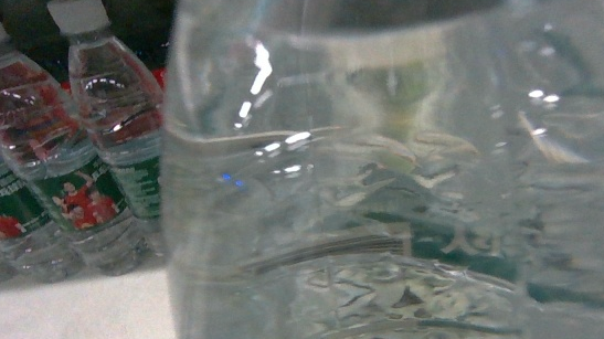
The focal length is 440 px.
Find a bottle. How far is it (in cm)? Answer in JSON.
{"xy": [116, 93], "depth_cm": 31.0}
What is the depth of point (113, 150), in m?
0.32
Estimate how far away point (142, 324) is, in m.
0.37
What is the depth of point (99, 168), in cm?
34.5
